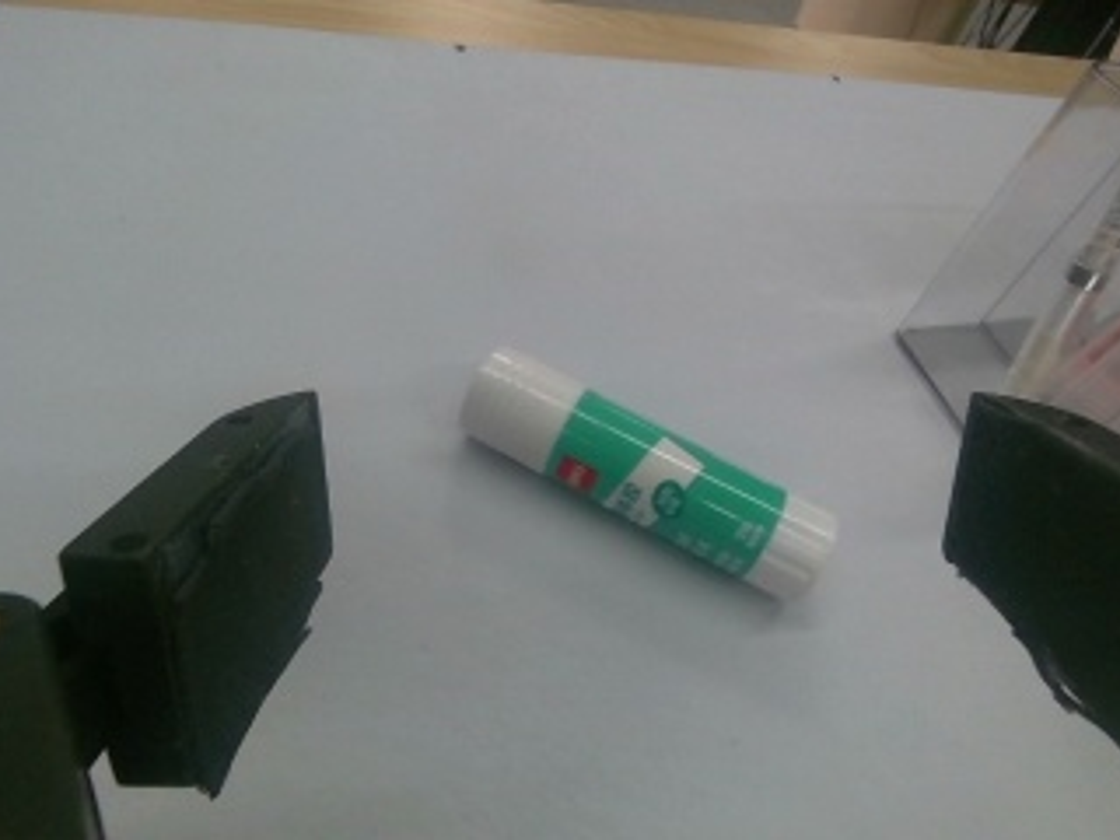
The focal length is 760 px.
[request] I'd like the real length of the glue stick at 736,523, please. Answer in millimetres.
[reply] It's about 96 millimetres long.
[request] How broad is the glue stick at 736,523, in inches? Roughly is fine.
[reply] Maybe 1 inch.
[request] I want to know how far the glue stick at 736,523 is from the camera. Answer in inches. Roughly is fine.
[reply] 7 inches or so.
